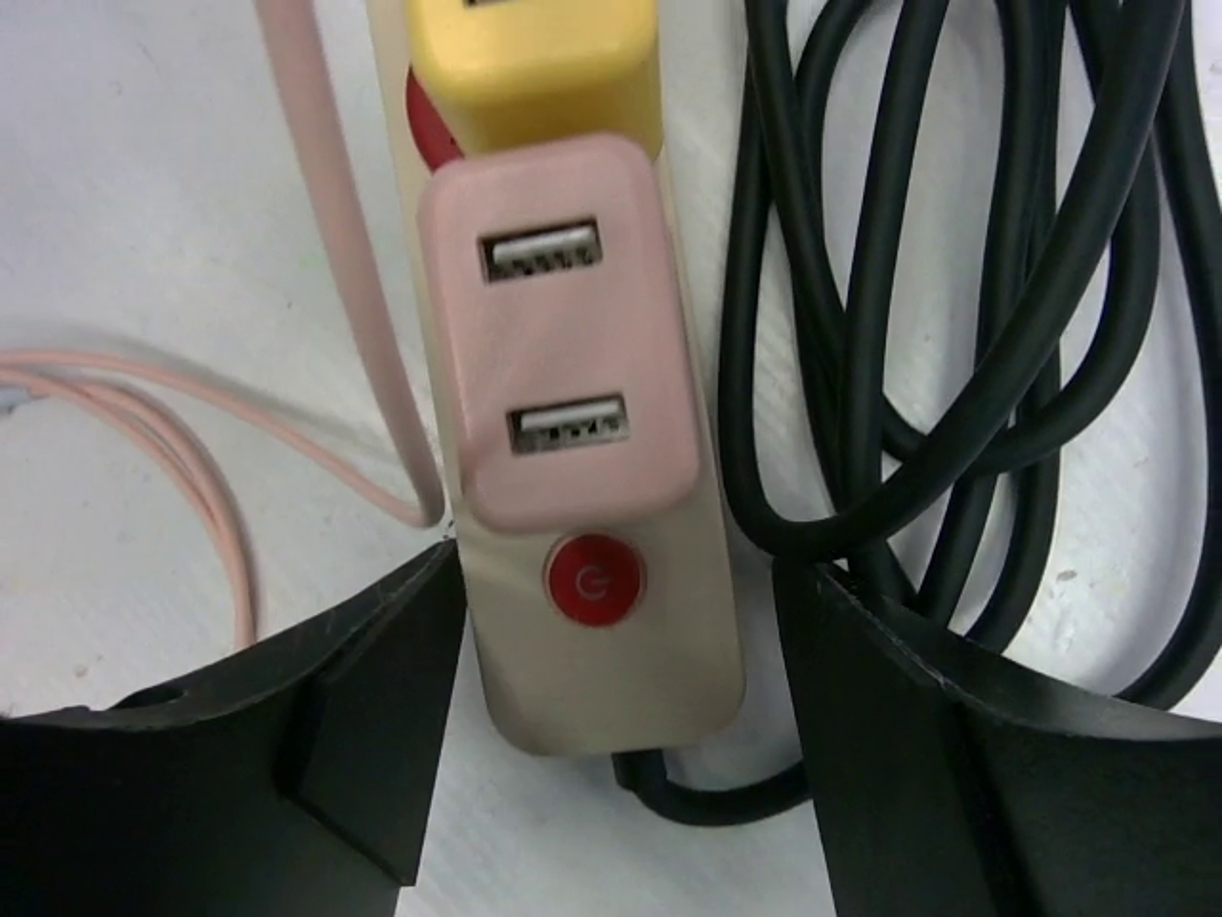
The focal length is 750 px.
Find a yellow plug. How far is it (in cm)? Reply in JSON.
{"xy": [516, 71], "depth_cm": 7.7}
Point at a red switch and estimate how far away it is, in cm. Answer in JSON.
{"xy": [596, 572], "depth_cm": 12.5}
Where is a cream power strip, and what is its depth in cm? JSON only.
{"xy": [604, 621], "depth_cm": 12.6}
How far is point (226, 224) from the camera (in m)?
0.16
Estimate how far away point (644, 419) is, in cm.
8.1
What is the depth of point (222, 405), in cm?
16.1
